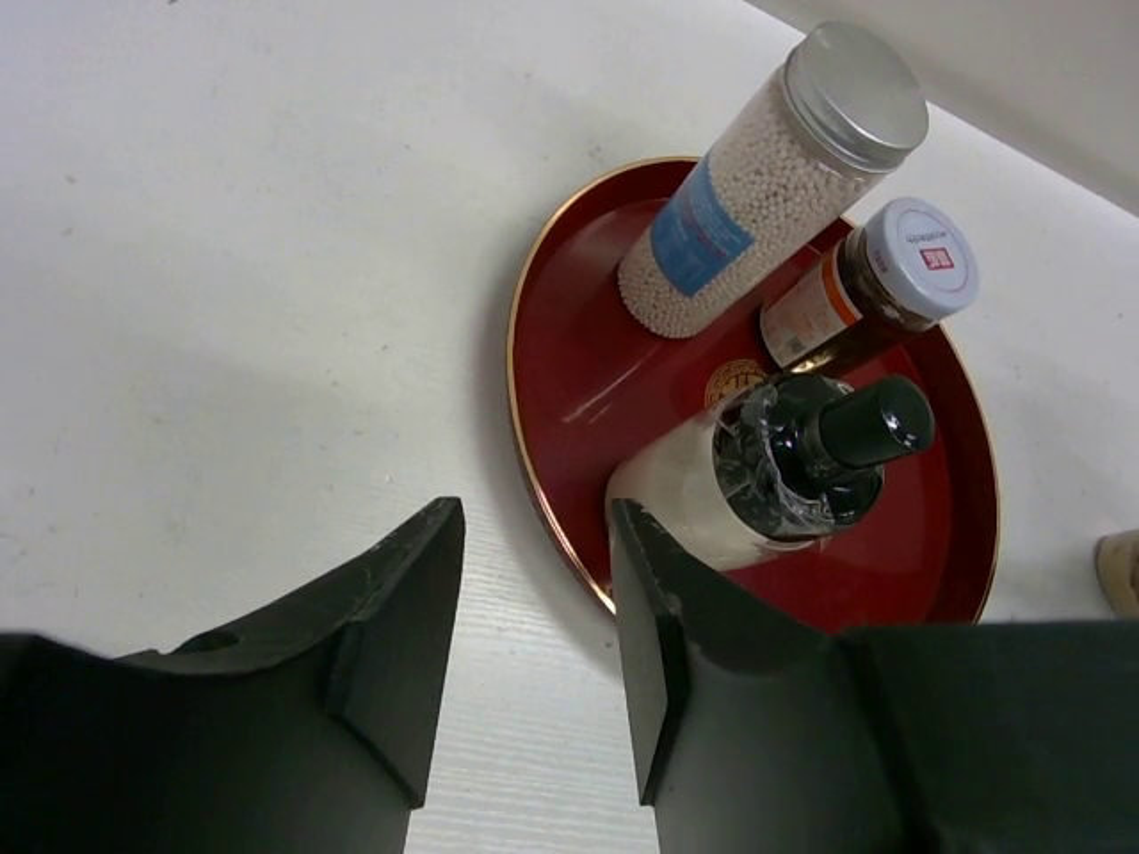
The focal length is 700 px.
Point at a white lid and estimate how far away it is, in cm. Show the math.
Position in the image: (919, 257)
Edge pixels: (885, 205), (955, 310)
Span in the image = √((955 - 885)² + (310 - 205)²) = 126 px
Actual span ≈ 5.8 cm
Depth = focal length × actual span / span in the image = 700 × 5.8 / 126 = 32.2 cm
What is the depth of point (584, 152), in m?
0.395
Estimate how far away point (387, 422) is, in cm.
29.6
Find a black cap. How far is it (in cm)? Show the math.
Position in the image: (880, 426)
Edge pixels: (863, 389), (887, 459)
Span in the image = √((887 - 863)² + (459 - 389)²) = 74 px
Actual span ≈ 2.2 cm
Depth = focal length × actual span / span in the image = 700 × 2.2 / 74 = 20.8 cm
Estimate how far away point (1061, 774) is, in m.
0.029
